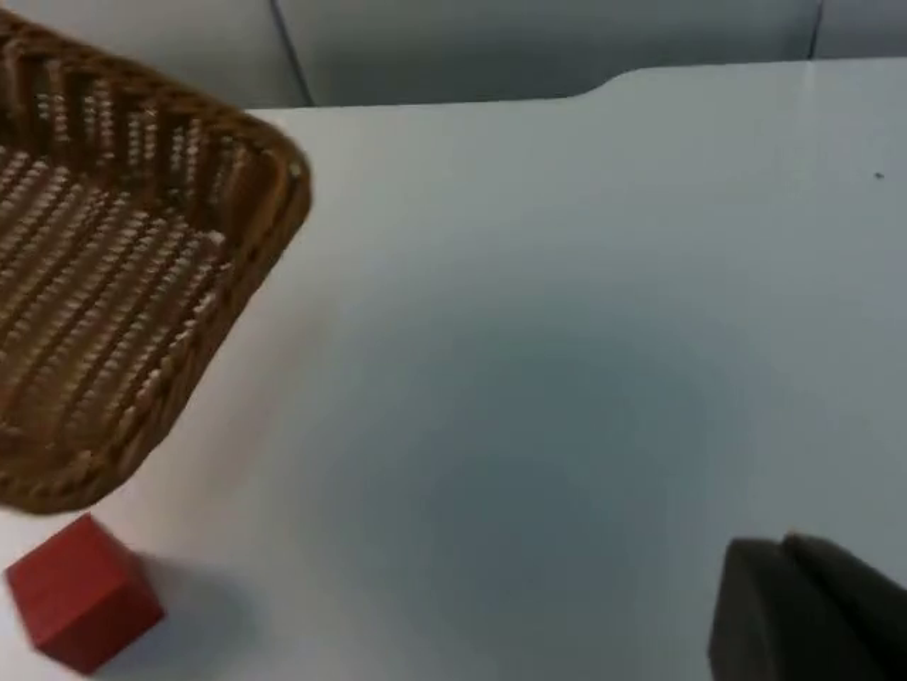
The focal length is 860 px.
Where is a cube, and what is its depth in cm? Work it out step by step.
Pixel: (84, 593)
Edge pixels: (44, 542), (119, 650)
Apparent size = sqrt((119 - 44)^2 + (650 - 542)^2) = 131 px
True size ≈ 6.7 cm
Depth = focal length * true size / apparent size = 860 * 6.7 / 131 = 44.0 cm
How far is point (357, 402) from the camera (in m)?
0.515
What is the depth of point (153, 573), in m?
0.473
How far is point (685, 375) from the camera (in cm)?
49.0
